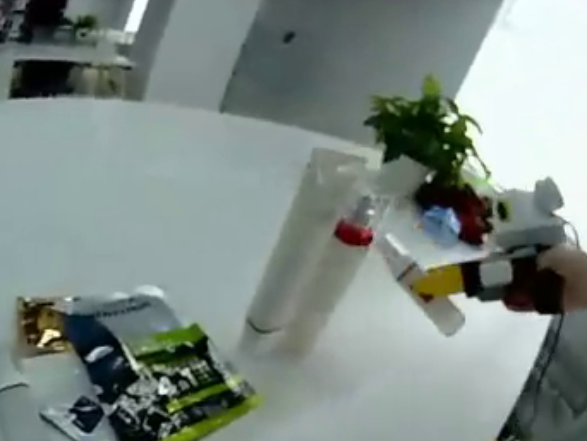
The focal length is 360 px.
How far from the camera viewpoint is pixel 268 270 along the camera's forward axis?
0.27 m

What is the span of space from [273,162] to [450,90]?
1971 millimetres

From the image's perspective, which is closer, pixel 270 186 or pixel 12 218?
pixel 12 218

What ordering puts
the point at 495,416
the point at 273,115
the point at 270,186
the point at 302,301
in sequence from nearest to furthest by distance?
the point at 302,301
the point at 495,416
the point at 270,186
the point at 273,115

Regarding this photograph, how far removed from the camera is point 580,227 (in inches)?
67.38

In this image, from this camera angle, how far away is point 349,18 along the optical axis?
8.932 feet

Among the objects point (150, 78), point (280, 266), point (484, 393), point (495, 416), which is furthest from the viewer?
point (150, 78)

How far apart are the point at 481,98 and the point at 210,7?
200.4 centimetres

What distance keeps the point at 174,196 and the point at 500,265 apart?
43.7 cm

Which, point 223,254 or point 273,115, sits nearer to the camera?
point 223,254

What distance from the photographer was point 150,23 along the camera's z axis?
2.39 meters

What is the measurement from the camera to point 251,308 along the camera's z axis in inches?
11.50

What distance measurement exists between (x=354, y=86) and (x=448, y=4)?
41.14 inches

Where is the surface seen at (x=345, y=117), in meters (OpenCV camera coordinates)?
(0.417, -0.840, 2.846)

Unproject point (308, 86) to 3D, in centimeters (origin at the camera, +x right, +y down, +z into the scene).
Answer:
(13.1, -117.4, 302.7)

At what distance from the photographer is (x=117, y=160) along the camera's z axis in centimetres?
57.0

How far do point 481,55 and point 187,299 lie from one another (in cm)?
257.8

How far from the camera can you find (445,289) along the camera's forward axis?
0.31 m

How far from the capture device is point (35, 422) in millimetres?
147

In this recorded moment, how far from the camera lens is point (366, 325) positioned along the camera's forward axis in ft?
1.35

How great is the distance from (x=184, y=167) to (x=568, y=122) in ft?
7.43

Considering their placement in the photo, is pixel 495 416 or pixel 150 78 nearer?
pixel 495 416

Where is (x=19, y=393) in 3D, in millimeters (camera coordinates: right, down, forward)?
(-168, 95, 155)
